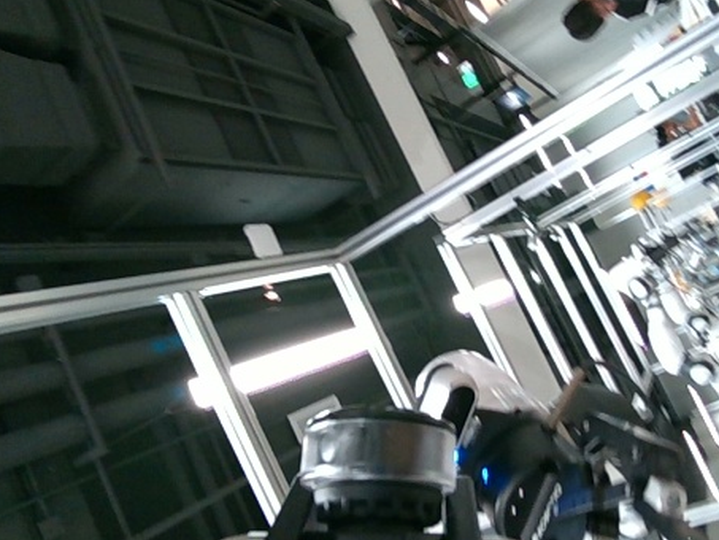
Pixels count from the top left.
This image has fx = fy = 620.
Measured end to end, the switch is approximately 37mm.
